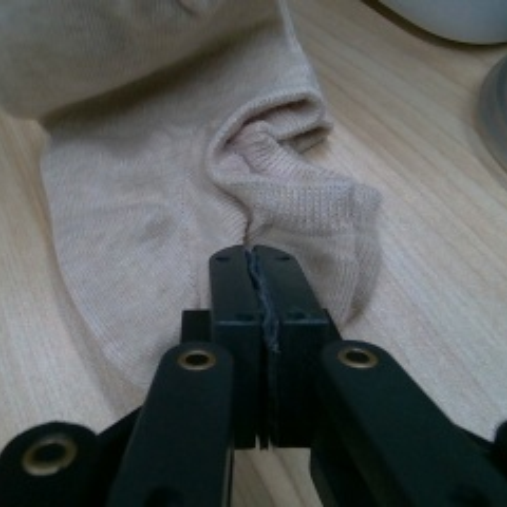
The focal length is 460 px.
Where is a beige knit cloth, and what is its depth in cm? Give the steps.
Location: (167, 87)
Edges: (52, 204), (314, 82)
Size in pixels = sqrt((314 - 52)^2 + (204 - 82)^2) = 289 px
Real size: about 7.8 cm
Depth = focal length * real size / size in pixels = 460 * 7.8 / 289 = 12.4 cm
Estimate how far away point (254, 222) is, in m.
0.11
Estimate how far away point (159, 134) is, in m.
0.14
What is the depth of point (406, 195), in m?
0.13
